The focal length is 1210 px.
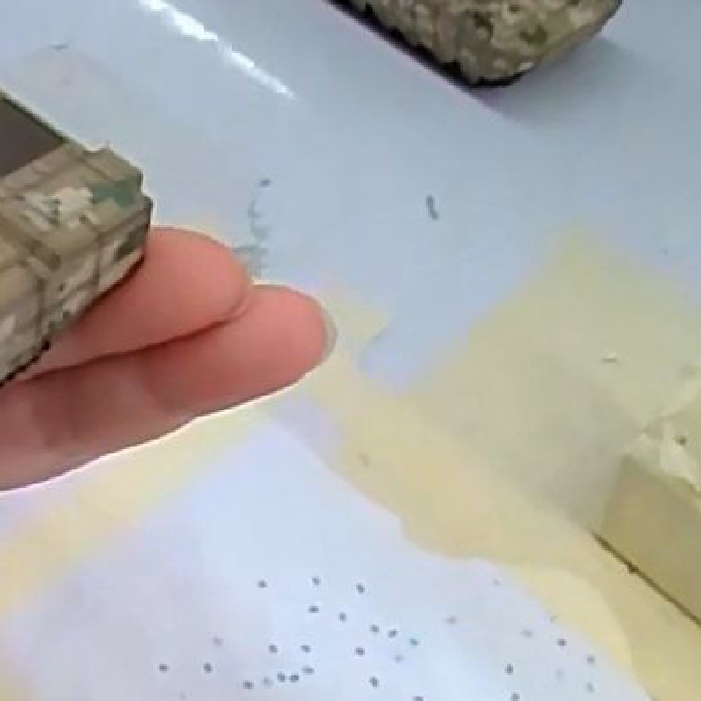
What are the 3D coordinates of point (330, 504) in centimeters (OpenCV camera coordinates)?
(-0.4, 3.3, 25.6)

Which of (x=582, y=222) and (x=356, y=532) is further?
(x=582, y=222)

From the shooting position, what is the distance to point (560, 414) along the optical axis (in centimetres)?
27.9

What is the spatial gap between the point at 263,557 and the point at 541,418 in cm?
7.4

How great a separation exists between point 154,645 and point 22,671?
0.03m

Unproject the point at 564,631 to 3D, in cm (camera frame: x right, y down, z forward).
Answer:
(4.3, 5.7, 24.2)

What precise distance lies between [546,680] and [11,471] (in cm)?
11.3

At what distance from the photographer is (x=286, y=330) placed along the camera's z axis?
0.522 ft

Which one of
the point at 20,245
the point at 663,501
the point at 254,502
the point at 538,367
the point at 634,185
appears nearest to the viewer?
the point at 20,245

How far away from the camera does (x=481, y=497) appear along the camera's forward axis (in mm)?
262

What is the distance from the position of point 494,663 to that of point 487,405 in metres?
0.07

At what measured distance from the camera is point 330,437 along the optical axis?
26.8cm

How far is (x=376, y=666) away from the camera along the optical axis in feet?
0.78

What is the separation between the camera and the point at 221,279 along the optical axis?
0.518ft

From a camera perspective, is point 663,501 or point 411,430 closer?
point 663,501

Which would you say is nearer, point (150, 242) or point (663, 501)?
point (150, 242)

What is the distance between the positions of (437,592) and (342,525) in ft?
0.08

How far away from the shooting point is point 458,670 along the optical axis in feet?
0.78

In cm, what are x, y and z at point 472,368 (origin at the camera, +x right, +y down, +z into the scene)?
(2.9, 0.4, 28.6)

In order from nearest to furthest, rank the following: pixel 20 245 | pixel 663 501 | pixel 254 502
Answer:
pixel 20 245, pixel 663 501, pixel 254 502

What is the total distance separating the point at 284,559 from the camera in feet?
0.82

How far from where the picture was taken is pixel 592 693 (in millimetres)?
233
